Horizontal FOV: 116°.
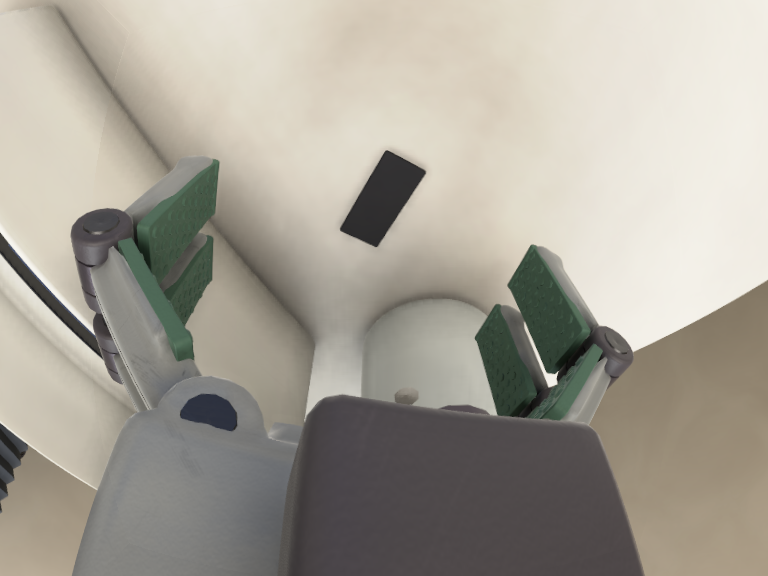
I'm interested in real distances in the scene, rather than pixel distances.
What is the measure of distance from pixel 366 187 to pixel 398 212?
0.02 metres

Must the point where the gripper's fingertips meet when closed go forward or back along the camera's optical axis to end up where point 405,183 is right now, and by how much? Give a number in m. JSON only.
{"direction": "forward", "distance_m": 0.059}

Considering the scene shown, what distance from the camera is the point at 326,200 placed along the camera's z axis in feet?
0.67

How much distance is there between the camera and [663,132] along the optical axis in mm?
170

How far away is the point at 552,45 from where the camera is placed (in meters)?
0.15

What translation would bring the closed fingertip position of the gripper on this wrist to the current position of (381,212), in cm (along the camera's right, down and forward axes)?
(0.5, -3.1, 7.0)

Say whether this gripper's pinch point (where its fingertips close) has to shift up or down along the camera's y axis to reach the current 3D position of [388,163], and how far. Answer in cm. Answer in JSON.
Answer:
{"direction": "up", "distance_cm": 5.4}

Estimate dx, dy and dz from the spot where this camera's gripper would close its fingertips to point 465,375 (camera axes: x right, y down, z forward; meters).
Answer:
(0.050, 0.057, 0.058)

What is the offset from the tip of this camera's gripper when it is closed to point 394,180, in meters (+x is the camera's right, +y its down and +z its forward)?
(0.012, -0.047, 0.058)

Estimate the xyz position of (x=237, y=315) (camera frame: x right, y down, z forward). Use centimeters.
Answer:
(-8.2, 1.5, 19.9)

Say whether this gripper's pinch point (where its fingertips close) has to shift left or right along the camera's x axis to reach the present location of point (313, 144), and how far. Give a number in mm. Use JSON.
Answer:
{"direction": "left", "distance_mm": 30}

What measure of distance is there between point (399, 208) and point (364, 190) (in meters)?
0.02

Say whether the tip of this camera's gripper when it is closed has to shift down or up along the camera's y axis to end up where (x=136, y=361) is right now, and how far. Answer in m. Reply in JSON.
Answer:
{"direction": "down", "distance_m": 0.023}

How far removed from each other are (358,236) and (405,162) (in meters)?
0.05

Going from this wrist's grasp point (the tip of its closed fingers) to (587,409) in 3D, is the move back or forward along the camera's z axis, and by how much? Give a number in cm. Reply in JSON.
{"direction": "back", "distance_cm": 5.8}

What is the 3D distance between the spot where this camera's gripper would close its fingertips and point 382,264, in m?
0.10

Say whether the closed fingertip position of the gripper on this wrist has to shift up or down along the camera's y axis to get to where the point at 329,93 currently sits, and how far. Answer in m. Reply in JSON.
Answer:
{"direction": "up", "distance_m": 0.085}

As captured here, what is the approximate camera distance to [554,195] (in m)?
0.20

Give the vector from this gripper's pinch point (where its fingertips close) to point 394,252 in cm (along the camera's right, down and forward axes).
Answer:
(1.3, -1.1, 9.0)

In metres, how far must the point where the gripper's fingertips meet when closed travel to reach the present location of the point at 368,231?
0.08
